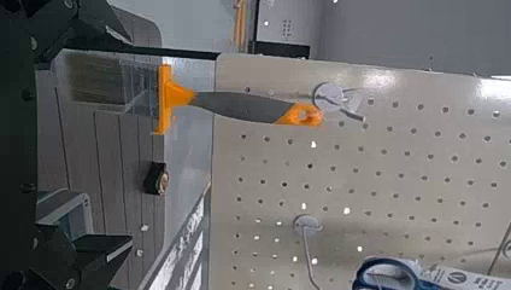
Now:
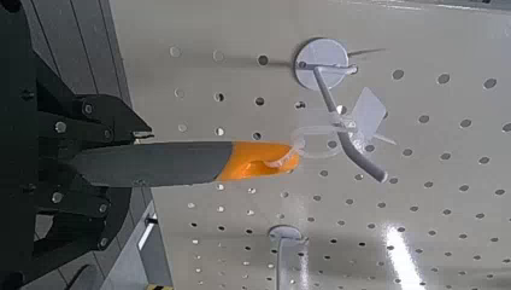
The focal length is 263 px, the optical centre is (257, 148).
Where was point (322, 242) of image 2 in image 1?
[334, 230]
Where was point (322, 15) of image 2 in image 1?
[328, 71]
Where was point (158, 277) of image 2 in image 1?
out of view
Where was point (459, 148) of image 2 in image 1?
[414, 147]
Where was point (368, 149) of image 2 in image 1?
[359, 149]
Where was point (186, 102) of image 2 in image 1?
hidden
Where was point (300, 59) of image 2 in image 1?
[317, 93]
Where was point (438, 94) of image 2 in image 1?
[394, 113]
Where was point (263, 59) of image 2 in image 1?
[296, 94]
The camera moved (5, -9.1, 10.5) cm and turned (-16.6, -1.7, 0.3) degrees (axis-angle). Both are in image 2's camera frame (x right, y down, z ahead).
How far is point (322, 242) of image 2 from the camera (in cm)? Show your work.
Same point in image 1: (334, 230)
Lens distortion: small
With the camera's turn undone = (334, 230) rotated by (16.6, 1.7, -0.3) degrees = (339, 151)
Disparity in y = 151 - 242 = -91 px
Pixels from centre = 151 - 148 = 3 px
Depth = (focal length * move down - pixels from centre * move ahead) / disparity = (263 * (-9.1) - 3 * 10.5) / (-91) = (-2393.3 - 31.5) / (-91) = -2424.8 / (-91) = 26.6 cm
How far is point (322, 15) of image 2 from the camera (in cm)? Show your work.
Same point in image 1: (328, 71)
Lens distortion: small
With the camera's turn undone = (328, 71) rotated by (16.6, 1.7, -0.3) degrees = (347, -24)
Disparity in y = -24 - 15 = -39 px
Pixels from centre = -24 - 148 = -172 px
Depth = (focal length * move down - pixels from centre * move ahead) / disparity = (263 * (-9.1) - (-172) * 10.5) / (-39) = (-2393.3 - (-1806)) / (-39) = -587.3 / (-39) = 15.1 cm
